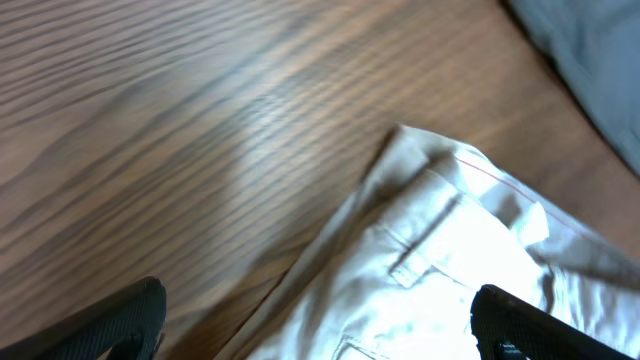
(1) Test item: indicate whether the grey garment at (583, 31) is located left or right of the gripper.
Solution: Right.
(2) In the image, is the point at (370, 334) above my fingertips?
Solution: No.
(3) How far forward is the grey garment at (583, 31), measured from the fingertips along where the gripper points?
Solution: 7.9 in.
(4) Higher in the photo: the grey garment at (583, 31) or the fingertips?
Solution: The grey garment at (583, 31).
